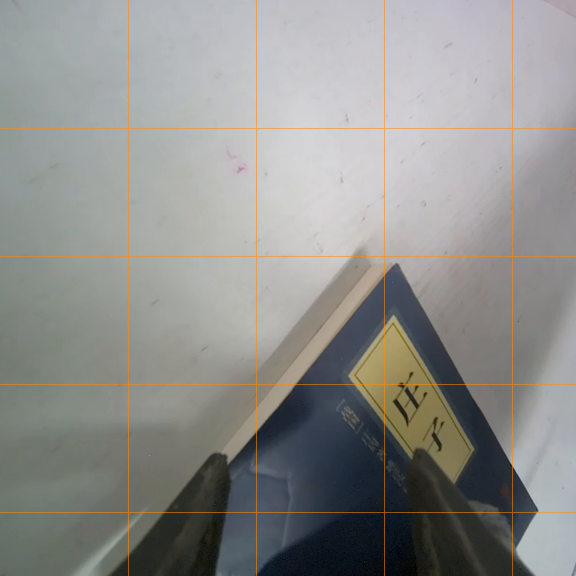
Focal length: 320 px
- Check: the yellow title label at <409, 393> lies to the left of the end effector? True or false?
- false
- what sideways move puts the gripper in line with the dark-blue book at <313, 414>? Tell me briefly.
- That's 0.2 centimetres to the left.
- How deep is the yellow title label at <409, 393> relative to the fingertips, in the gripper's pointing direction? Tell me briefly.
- Roughly 3.7 centimetres.
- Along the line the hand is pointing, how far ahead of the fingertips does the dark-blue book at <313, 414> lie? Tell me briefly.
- Something like 1.6 centimetres.
